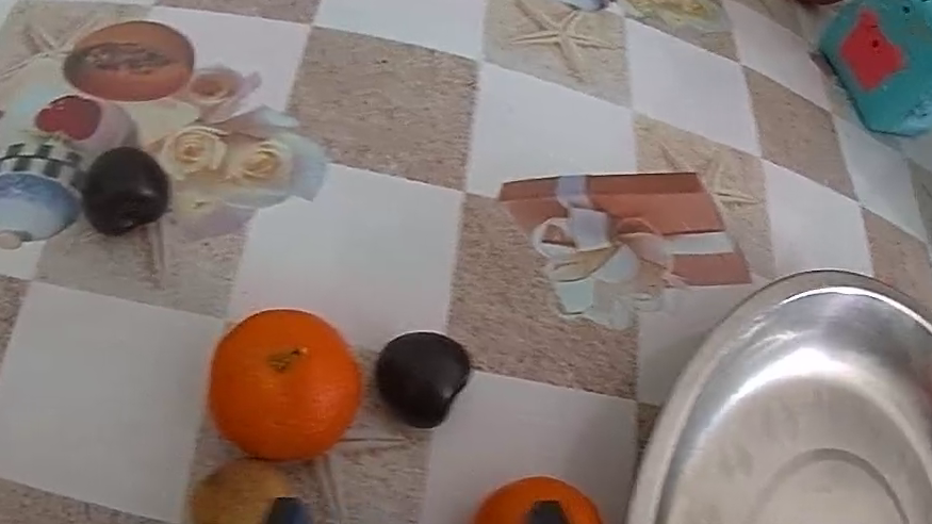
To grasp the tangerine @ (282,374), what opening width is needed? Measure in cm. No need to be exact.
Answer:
roughly 4 cm
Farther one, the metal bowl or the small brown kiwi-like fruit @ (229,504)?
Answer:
the metal bowl
